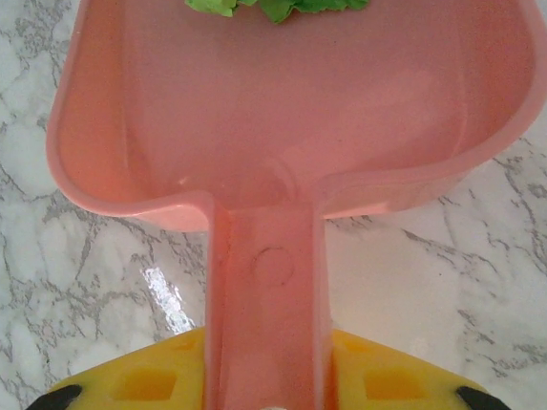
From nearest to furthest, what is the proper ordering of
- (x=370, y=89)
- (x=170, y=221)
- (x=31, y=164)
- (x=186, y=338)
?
(x=186, y=338), (x=170, y=221), (x=370, y=89), (x=31, y=164)

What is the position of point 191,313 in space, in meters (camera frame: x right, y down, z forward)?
(-0.028, 0.037, 0.128)

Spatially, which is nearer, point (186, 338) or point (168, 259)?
point (186, 338)

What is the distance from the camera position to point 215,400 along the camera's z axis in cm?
7.4

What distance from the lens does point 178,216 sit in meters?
0.10

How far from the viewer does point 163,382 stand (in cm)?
7.0

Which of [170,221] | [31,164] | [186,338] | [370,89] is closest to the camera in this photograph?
[186,338]

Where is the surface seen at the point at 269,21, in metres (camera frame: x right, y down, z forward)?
(-0.001, -0.070, 0.142)

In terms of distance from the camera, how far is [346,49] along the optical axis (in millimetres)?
136

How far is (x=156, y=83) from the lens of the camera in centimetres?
14.7

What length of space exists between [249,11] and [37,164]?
10.6 cm

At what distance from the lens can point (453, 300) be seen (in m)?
0.11

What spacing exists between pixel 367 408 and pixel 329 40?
12.1 cm

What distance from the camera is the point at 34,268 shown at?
14.3 cm

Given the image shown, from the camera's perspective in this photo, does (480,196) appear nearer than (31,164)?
Yes

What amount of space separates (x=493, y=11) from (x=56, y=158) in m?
0.14

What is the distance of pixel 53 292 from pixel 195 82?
0.10 metres

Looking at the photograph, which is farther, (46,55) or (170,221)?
(46,55)

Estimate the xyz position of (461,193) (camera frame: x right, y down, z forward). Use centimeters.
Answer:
(5.9, -0.4, 11.9)

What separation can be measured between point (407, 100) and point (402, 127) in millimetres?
10

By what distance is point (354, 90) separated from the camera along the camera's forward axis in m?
0.13

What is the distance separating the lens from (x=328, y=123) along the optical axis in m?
0.13

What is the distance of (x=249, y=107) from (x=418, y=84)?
0.06 meters
